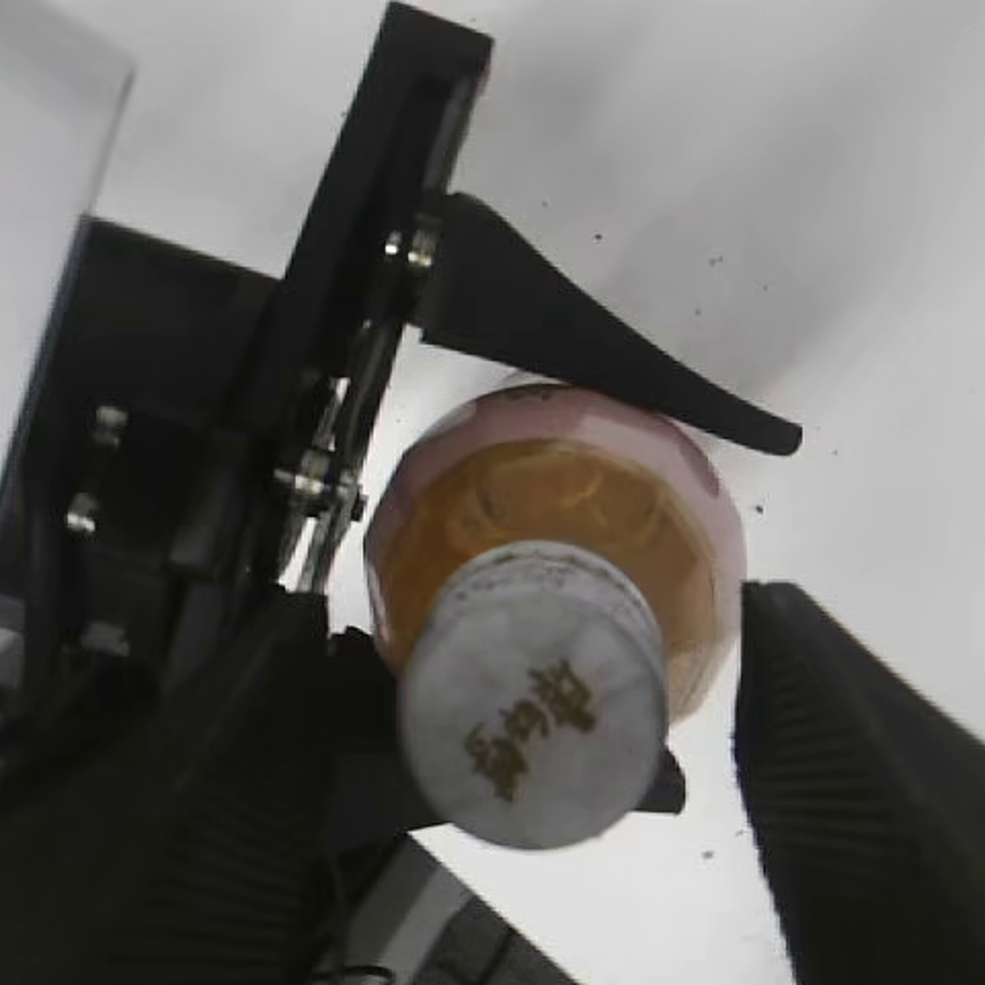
<question>Estimate the camera's range to the white-grey cap at (532, 696). [inches] A rough figure will do.</question>
<answer>Around 4 inches.</answer>
